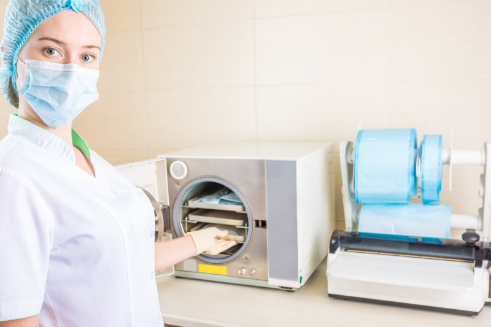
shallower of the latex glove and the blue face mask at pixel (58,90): the blue face mask
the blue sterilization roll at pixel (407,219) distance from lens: 1.9 m
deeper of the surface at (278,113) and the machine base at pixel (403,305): the surface at (278,113)
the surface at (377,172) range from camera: 1.9 m
